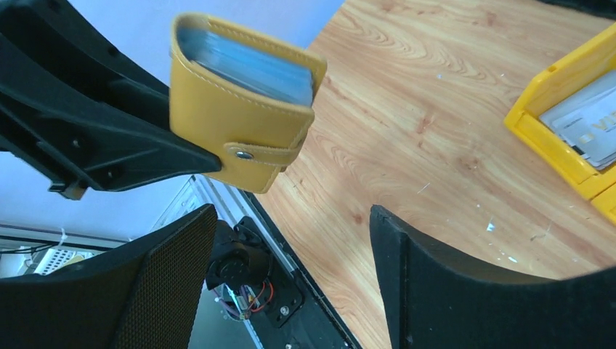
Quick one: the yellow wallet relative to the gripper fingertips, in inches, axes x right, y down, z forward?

(-0.8, -1.6, 0.2)

